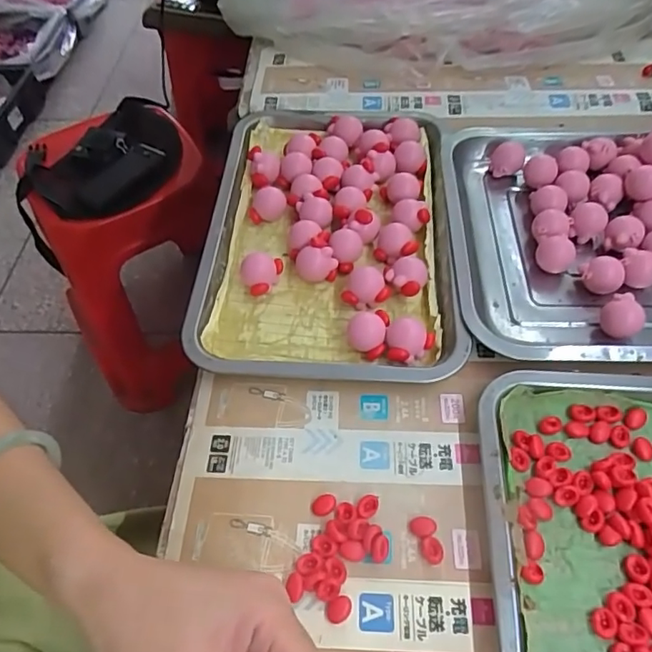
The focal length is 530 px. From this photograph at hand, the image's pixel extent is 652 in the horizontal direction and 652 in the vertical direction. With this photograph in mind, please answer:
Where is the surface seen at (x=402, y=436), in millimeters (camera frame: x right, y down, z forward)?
(53, 76, 364)

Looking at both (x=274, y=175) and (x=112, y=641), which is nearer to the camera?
(x=112, y=641)

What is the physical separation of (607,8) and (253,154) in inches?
16.83

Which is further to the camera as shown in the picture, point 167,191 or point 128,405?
point 128,405

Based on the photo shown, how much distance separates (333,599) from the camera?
298 millimetres

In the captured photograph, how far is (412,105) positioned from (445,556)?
443mm

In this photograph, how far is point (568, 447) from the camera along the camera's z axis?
1.150ft

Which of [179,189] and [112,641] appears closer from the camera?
[112,641]

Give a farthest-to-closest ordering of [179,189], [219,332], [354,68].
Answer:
[179,189] > [354,68] > [219,332]

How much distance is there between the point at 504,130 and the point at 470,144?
0.126 ft

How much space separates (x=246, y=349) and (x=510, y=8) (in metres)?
0.463

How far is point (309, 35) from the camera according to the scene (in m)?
0.635

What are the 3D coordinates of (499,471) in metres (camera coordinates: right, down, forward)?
(0.107, 0.090, 0.326)

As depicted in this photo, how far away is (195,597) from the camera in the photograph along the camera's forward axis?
20.2 cm

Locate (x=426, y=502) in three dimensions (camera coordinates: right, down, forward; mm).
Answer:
(64, 113, 337)

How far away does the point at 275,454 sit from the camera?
0.361 metres

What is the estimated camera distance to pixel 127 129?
101.2 cm

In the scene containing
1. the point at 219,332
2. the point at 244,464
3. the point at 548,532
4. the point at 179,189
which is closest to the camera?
the point at 548,532

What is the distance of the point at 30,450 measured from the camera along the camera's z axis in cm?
28.1

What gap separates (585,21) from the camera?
0.594m

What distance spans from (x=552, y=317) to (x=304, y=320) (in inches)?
7.65

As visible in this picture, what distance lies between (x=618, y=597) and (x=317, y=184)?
383 millimetres

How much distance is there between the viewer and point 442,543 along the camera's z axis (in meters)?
0.320
